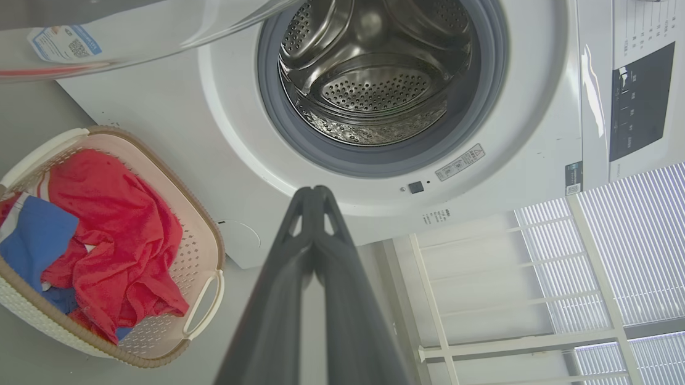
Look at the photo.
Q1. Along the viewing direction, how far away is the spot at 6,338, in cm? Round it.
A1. 35

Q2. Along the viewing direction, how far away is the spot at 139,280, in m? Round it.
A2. 0.42

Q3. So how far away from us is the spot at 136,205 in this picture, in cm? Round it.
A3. 44

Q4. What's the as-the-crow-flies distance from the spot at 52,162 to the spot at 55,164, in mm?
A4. 29

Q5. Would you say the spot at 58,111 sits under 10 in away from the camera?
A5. no

